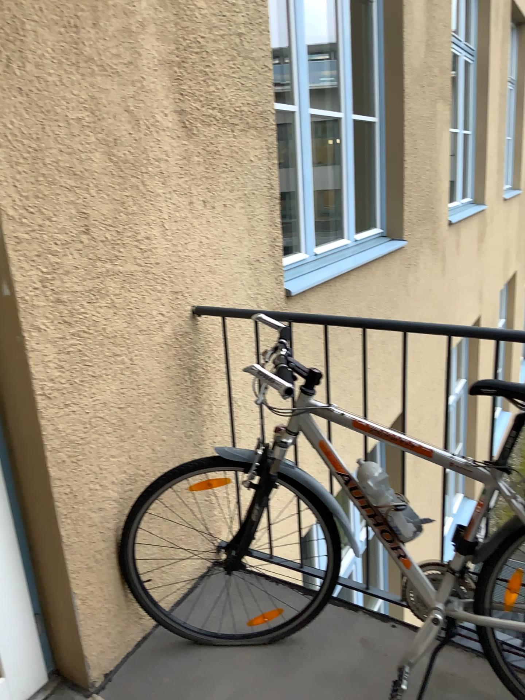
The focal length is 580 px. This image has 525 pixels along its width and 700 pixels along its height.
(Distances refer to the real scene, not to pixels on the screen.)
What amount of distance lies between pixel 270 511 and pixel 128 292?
1522mm

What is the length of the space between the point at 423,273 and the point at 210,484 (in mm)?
3543

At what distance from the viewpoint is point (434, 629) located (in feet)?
5.94

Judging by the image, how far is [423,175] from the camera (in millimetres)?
4637

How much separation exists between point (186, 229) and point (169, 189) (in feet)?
0.51

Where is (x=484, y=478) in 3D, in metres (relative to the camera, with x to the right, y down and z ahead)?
(0.60, 0.36, 1.55)

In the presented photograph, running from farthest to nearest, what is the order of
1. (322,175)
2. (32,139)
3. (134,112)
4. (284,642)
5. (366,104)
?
1. (366,104)
2. (322,175)
3. (284,642)
4. (134,112)
5. (32,139)

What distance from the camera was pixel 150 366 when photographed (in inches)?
74.6

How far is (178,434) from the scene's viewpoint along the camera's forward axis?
6.76 ft

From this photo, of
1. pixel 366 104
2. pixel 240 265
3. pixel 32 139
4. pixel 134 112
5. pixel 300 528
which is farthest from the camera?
pixel 366 104

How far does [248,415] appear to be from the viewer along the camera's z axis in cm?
242

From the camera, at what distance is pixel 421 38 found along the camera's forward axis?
427 cm

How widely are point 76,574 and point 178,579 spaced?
53 centimetres

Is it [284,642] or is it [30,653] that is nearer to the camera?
[30,653]

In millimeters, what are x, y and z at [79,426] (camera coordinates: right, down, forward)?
(-514, 238, 1641)

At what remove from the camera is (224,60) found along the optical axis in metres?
2.11

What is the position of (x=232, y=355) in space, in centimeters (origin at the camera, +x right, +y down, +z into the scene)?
(-12, 5, 242)

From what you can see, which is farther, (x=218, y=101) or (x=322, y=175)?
(x=322, y=175)

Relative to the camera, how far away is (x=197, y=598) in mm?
2092

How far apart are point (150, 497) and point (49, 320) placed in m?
0.65

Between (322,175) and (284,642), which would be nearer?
(284,642)

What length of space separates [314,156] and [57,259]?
2.10 meters

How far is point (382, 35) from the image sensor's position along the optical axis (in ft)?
12.8
